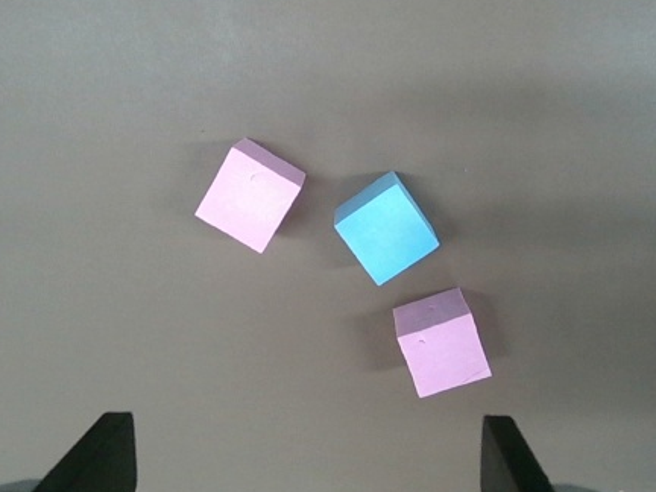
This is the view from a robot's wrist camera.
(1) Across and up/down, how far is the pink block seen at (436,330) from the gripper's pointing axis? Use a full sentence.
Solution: The in-plane displacement from the gripper axis to the pink block seen at (436,330) amounts to 8.4 centimetres to the right and 4.9 centimetres down.
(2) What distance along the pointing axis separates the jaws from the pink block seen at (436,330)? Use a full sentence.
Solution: Along the tool axis, the pink block seen at (436,330) sits beyond the tool tip by 31.1 centimetres.
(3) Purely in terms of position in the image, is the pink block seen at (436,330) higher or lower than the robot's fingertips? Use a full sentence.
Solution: In the image, the pink block seen at (436,330) appears higher than the robot's fingertips.
